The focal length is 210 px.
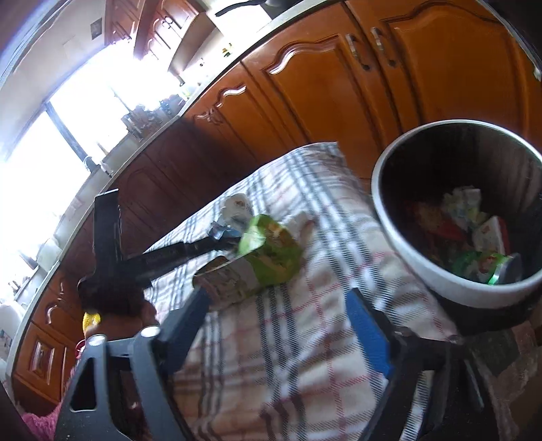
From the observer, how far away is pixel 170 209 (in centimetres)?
137.7

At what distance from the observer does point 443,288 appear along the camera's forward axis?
8.9 centimetres

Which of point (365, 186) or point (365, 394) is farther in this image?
point (365, 186)

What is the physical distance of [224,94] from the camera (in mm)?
816

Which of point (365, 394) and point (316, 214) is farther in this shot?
point (316, 214)

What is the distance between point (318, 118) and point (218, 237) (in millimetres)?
583

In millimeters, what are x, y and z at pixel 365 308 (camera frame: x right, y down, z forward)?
(45, 41, 85)

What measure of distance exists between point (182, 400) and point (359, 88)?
0.70 m

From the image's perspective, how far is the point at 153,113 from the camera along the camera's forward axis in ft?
4.62

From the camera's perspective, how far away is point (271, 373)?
124 millimetres

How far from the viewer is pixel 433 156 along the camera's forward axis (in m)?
0.18

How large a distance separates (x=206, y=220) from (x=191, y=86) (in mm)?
1335

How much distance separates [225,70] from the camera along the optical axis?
0.68 m

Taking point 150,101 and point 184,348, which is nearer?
point 184,348

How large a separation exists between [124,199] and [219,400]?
144.7 cm

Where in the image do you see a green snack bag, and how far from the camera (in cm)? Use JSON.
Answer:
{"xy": [268, 258], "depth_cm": 18.8}

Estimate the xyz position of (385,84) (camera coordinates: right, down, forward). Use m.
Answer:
(0.283, -0.348, 0.387)

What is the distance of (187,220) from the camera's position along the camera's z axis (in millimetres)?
413
